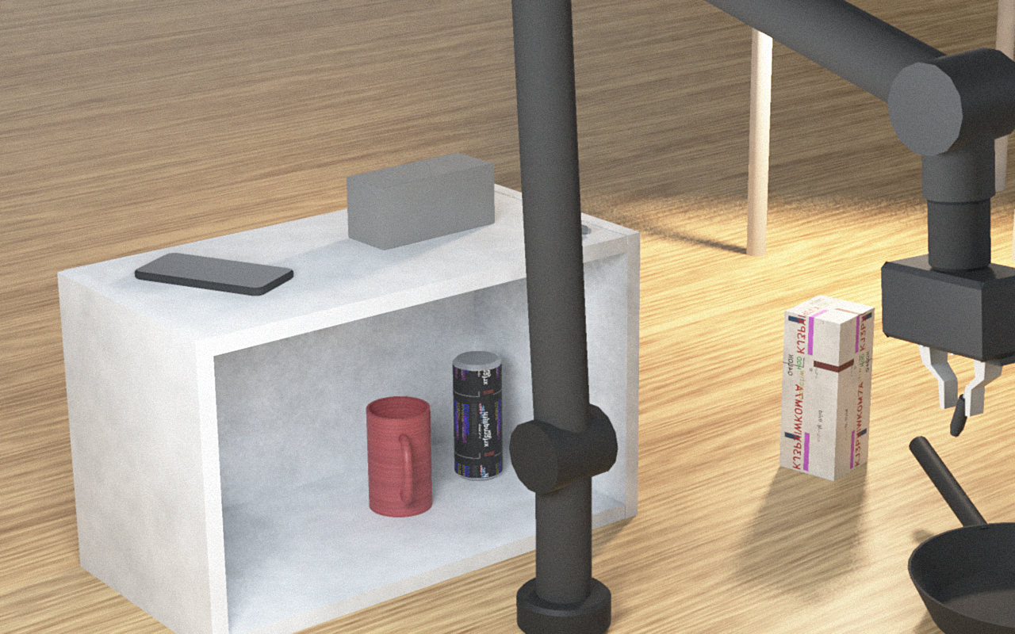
Going straight from the box at (420, 200) to the can at (477, 415) covers 1 ft.
The camera is separated from the can at (477, 415) by 8 ft.
Of point (810, 148) and the box at (420, 200), the one in front from the camera's view is the box at (420, 200).
The distance between the lens and the mug at (399, 456) is 8 ft.
The additional distance from the camera to point (783, 206), beyond point (580, 446), is 5 ft.
Of point (17, 192) and point (86, 304), the camera is closer to point (86, 304).
Point (418, 4) appears at a camera distance of 17 ft.
The range from the camera to point (546, 402) is 7 ft.
